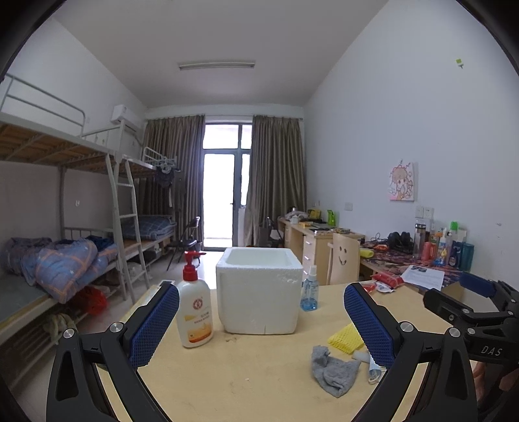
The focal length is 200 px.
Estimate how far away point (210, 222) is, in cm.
382.5
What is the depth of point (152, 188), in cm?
344.5
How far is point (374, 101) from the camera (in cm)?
143.5
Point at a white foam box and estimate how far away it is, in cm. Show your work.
Position in the image: (258, 281)
Edge pixels: (216, 290), (300, 291)
Apparent size = √((300 - 216)² + (291 - 290)²) = 84 px
Actual size ≈ 16.6 cm
Depth = focal length · actual size / apparent size = 200 · 16.6 / 84 = 39.5 cm
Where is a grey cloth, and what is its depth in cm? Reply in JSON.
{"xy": [334, 374], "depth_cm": 23.8}
